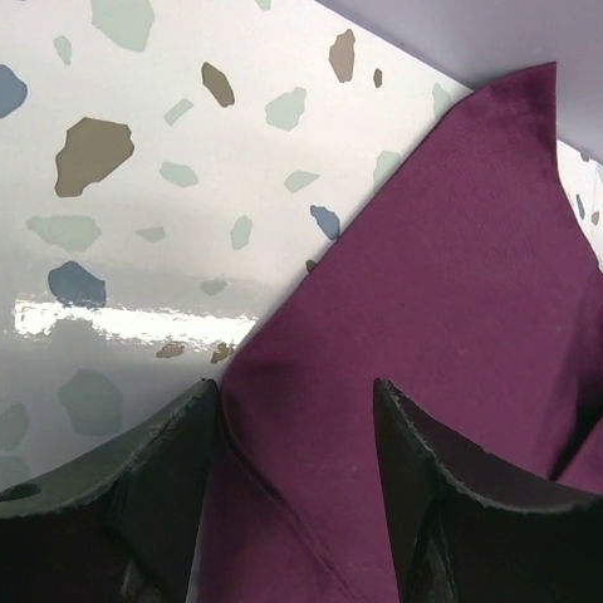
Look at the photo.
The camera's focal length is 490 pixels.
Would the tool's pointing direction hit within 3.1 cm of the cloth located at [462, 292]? no
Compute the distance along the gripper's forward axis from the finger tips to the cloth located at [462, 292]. Around 6.9 cm forward.
